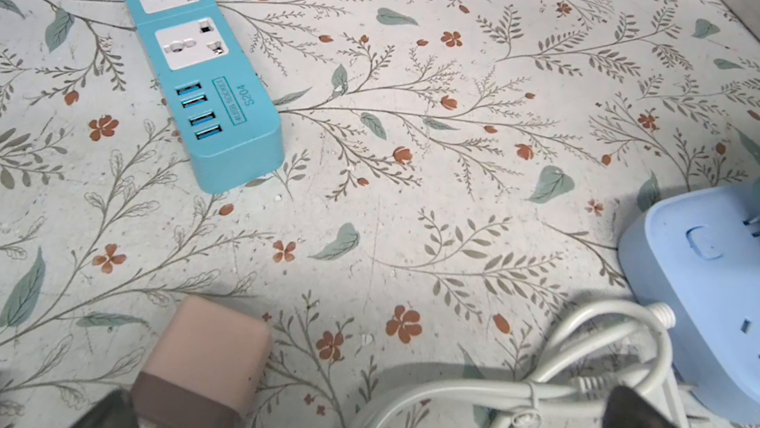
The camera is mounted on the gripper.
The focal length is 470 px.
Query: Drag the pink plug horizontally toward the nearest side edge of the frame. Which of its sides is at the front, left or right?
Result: Left
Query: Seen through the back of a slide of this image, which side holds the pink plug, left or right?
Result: Right
